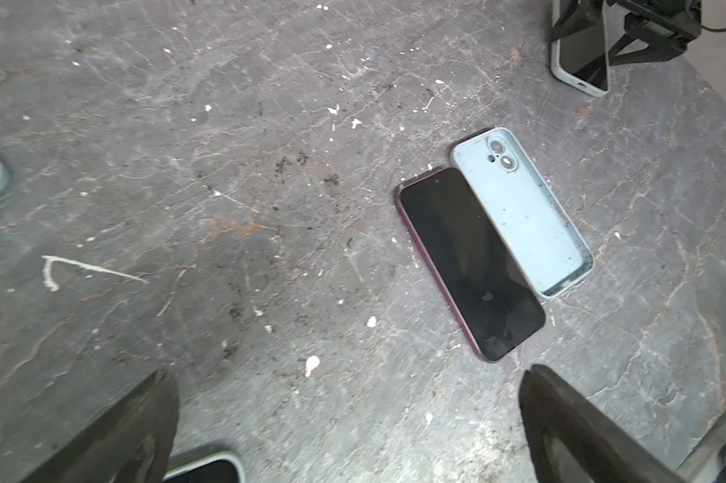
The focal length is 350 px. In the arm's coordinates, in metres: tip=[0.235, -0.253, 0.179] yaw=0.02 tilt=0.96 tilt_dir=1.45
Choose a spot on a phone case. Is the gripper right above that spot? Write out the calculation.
Phone case: pixel (539, 233)
Where the gripper would land: (299, 392)
Error right in the image: about 0.214 m
Error up in the image: about 0.119 m
Image right, in the arm's axes = (cos(yaw), sin(yaw)) = (cos(0.02), sin(0.02)) = (1.000, 0.020)
Image up, in the arm's axes = (-sin(yaw), cos(yaw)) = (-0.020, 1.000)
Move = error right * image right + error up * image up = 0.214 * (1.000, 0.020) + 0.119 * (-0.020, 1.000) = (0.212, 0.123) m
Goal = tip + move = (0.235, -0.253) + (0.212, 0.123) = (0.447, -0.130) m
Distance to move = sqrt(0.212^2 + 0.123^2) = 0.245 m
Lined up (within 0.02 m)? 0.245 >= 0.02, so no
